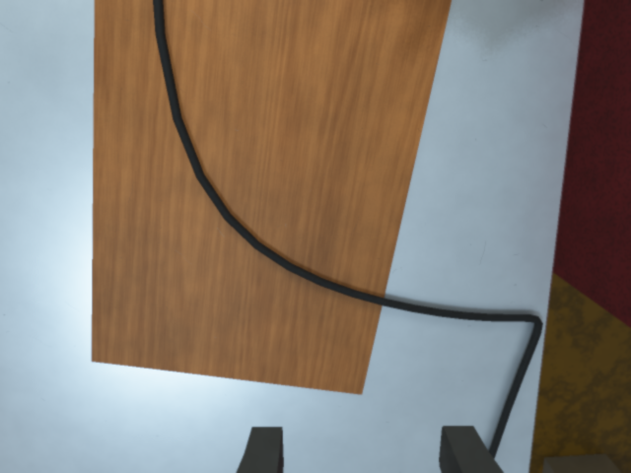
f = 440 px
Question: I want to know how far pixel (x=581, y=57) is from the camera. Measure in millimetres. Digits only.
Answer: 864

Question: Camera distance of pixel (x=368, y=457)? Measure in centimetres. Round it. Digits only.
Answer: 39

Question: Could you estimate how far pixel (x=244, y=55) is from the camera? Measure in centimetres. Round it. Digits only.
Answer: 29

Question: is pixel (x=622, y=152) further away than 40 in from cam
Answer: Nope

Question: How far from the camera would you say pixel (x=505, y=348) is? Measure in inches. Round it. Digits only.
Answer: 14

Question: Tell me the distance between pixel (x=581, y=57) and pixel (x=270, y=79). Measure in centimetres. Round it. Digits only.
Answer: 83

